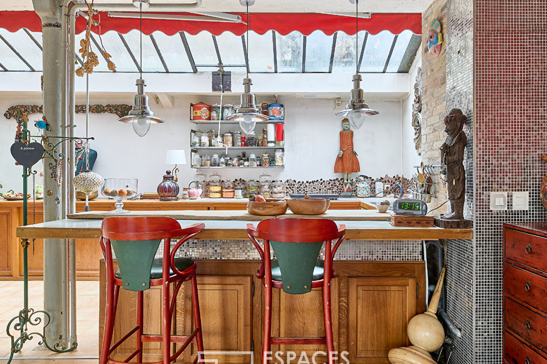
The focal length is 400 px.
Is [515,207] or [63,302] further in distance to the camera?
[63,302]

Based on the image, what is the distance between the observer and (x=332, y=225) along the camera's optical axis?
210 centimetres

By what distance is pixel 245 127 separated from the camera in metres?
3.61

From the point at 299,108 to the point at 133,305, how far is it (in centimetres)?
483

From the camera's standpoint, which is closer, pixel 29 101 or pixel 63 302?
pixel 63 302

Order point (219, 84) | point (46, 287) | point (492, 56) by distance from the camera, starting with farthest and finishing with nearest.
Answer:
point (219, 84)
point (46, 287)
point (492, 56)

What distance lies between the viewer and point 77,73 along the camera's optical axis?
3255 millimetres

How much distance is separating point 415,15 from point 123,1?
2.92 meters

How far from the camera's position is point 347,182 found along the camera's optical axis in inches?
271

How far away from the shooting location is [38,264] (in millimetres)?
5485

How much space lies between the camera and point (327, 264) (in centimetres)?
213

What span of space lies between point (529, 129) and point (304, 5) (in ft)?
7.12

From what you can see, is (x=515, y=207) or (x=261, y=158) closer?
(x=515, y=207)

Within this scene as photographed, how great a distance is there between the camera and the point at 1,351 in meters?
3.27

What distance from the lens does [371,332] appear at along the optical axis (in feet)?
9.31

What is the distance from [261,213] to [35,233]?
1.52 meters

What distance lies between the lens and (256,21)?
4283 millimetres

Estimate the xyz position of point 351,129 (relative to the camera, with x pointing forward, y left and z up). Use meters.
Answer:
(6.89, -1.34, 0.90)

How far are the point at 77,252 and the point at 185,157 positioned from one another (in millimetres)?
2264

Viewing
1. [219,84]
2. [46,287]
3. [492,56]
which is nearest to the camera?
[492,56]

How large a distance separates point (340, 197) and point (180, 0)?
385 cm

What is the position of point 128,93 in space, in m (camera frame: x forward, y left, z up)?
(6.49, 2.31, 1.41)

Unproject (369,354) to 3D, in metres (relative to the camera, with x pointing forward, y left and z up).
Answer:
(2.85, -0.68, -1.21)
